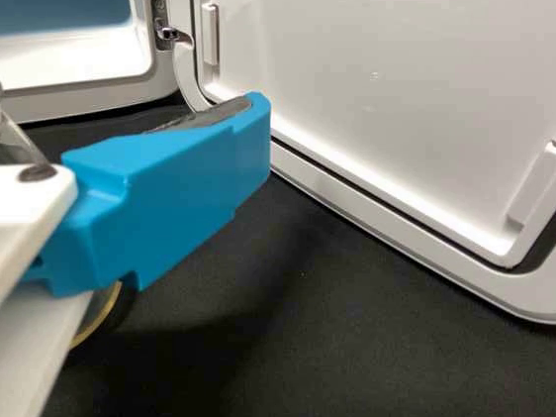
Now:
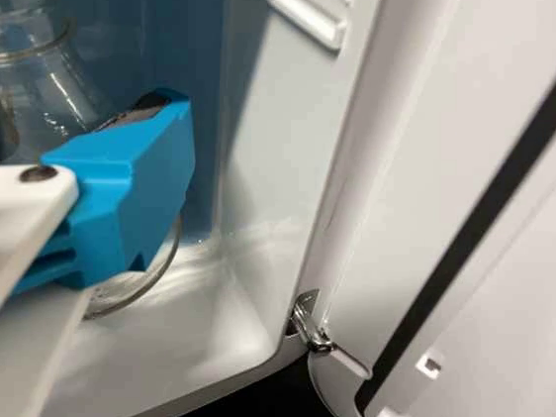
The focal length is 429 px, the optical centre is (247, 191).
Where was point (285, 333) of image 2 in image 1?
[156, 47]
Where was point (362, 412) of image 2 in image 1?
[200, 86]
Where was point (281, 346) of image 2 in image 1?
[156, 59]
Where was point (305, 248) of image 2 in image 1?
out of view
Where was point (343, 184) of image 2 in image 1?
out of view
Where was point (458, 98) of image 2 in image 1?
out of view
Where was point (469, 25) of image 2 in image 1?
out of view
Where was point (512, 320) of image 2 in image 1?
out of view
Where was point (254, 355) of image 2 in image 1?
[140, 67]
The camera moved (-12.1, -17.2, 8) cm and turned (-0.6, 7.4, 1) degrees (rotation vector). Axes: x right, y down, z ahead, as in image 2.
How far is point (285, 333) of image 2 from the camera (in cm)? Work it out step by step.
Same point in image 1: (156, 47)
Lens distortion: small
Corrected for the turn = (156, 47) rotated by (0.6, -7.4, -1) degrees = (93, 39)
Shift in y = 39 - 333 = -294 px
Pixels from centre = 39 - 191 = -152 px
Depth = (focal length * move down - pixels from centre * move ahead) / shift = (429 * (-17.2) - (-152) * 8) / (-294) = (-7378.8 - (-1216)) / (-294) = -6162.8 / (-294) = 21.0 cm
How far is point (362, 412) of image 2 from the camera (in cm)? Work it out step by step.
Same point in image 1: (200, 86)
Lens distortion: small
Corrected for the turn = (200, 86) rotated by (0.6, -7.4, -1) degrees = (141, 80)
Shift in y = 80 - 412 = -332 px
Pixels from centre = 80 - 191 = -111 px
Depth = (focal length * move down - pixels from centre * move ahead) / shift = (429 * (-17.2) - (-111) * 8) / (-332) = (-7378.8 - (-888)) / (-332) = -6490.8 / (-332) = 19.6 cm
